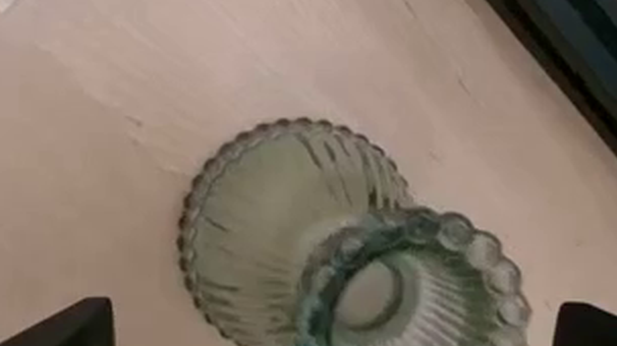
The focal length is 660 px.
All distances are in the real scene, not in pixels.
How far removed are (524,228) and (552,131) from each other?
0.031 meters

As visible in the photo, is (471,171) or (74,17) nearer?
(74,17)

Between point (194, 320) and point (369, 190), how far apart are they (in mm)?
62

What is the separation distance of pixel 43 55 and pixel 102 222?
0.154 feet

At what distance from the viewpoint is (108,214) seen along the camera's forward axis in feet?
0.589

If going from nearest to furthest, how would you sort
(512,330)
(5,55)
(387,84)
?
(512,330)
(5,55)
(387,84)

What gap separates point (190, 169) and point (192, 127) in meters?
0.012

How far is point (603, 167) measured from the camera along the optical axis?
8.34 inches

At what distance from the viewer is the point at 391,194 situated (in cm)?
19.0

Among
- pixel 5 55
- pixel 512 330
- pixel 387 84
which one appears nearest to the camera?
pixel 512 330

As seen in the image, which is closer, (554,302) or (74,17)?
(74,17)

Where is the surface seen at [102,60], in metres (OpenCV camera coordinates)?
(-0.055, -0.030, 0.178)

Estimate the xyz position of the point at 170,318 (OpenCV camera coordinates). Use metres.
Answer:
(-0.040, 0.042, 0.184)

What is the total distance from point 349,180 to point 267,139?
0.082ft

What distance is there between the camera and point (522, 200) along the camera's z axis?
0.206m

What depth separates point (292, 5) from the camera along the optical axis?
18.9 centimetres

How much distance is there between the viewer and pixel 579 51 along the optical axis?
0.618 feet

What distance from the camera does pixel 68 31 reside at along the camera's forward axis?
176 mm

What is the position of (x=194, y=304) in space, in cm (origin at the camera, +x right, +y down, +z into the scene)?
(-3.3, 3.7, 18.5)

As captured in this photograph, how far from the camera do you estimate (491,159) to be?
0.204 meters

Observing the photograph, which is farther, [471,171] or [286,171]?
[471,171]

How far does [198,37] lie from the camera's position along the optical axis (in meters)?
0.183

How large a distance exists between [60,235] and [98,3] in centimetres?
6.3
